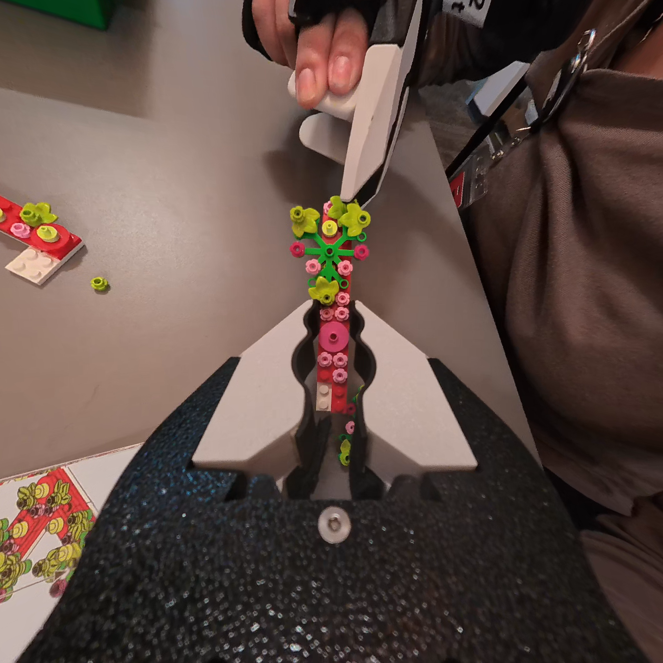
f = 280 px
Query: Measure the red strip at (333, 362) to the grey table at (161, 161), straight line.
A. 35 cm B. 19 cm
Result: B. 19 cm
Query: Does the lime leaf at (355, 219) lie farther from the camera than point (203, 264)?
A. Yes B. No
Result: B. No
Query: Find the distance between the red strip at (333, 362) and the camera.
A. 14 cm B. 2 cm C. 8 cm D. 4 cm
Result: A. 14 cm
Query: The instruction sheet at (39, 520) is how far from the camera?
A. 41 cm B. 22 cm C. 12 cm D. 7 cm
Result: C. 12 cm
